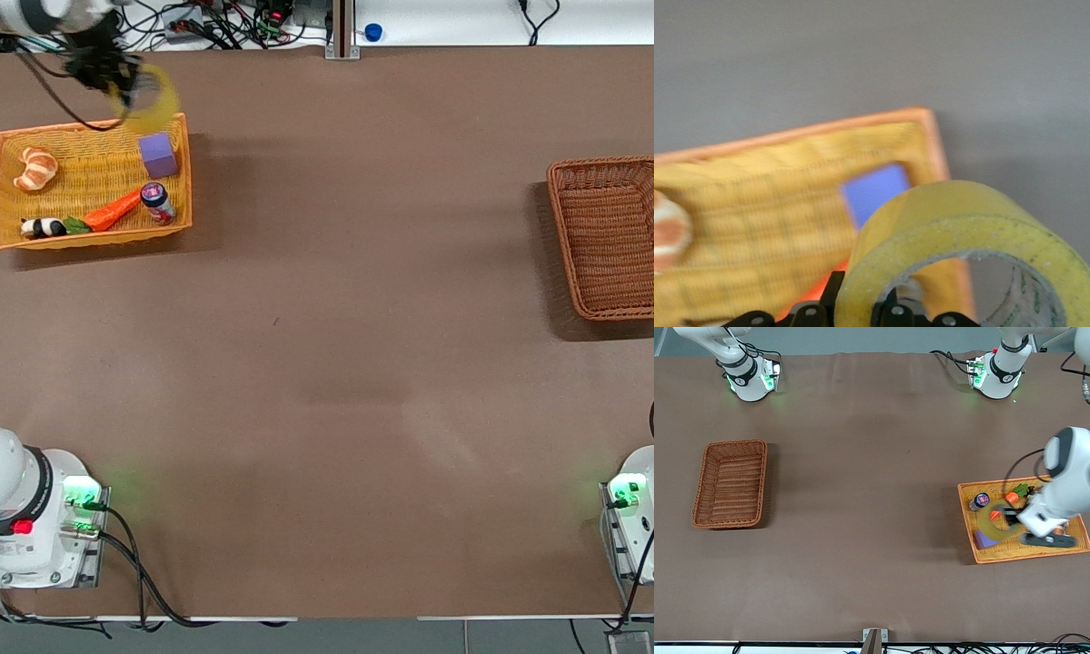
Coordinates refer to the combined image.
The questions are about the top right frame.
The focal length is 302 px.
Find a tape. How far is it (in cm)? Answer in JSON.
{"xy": [971, 253], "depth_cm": 11.2}
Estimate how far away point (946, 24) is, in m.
0.34
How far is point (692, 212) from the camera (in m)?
0.35
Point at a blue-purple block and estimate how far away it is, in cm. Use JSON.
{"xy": [876, 193], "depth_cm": 29.6}
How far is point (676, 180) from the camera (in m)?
0.33
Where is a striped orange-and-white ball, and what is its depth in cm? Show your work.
Location: (656, 240)
Edge pixels: (660, 193), (660, 272)
Size in the image = 272 - 193 = 79 px
Physical size ≈ 8.9 cm
Distance from the camera = focal length * physical size / size in the image = 302 * 8.9 / 79 = 34.0 cm
